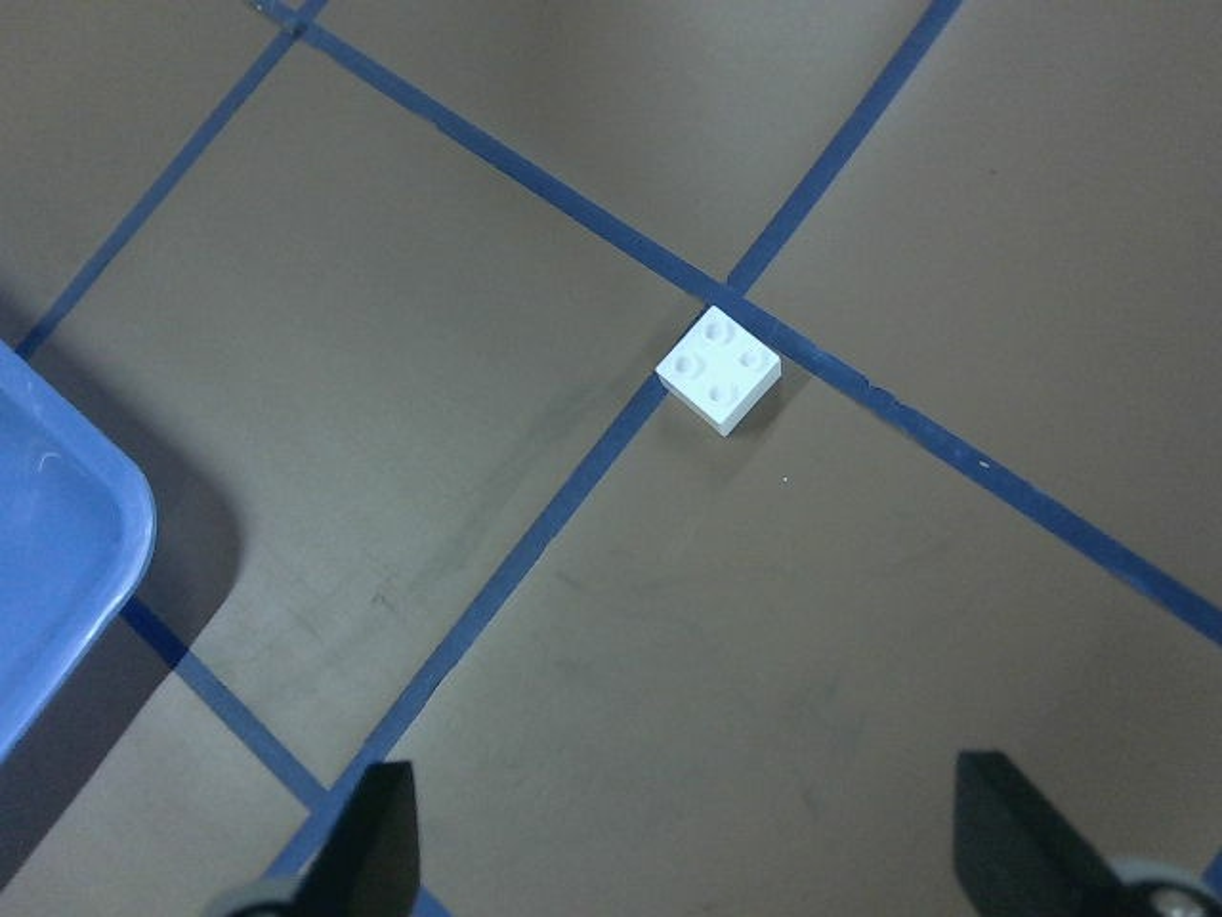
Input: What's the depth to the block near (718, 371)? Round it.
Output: 31 centimetres.
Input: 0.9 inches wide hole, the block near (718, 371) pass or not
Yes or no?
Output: No.
